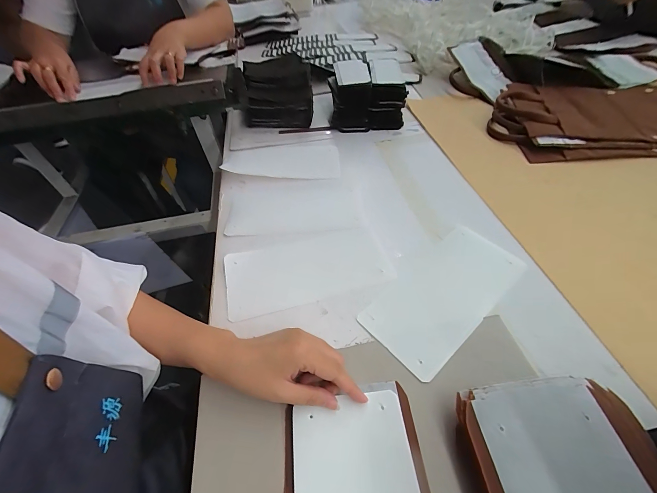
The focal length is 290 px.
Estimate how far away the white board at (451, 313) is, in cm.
39.3
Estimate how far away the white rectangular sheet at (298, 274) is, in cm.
43.1
